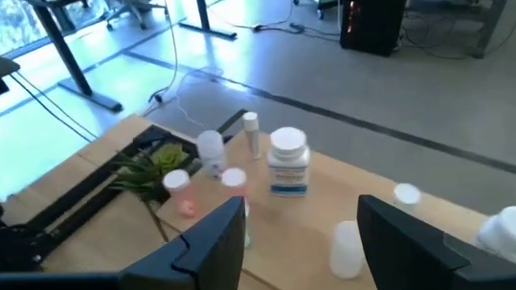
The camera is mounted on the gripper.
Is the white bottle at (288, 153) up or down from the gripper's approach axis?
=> Down.
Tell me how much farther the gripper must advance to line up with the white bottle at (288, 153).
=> Roughly 0.224 m.
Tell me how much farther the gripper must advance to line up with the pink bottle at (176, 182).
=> Roughly 0.213 m.
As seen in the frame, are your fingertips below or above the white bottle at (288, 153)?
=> Below.
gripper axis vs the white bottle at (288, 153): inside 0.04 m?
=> No.
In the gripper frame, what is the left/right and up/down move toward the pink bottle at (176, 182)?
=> Left 0.122 m, down 0.092 m.
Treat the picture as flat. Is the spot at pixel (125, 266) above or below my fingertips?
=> Below.
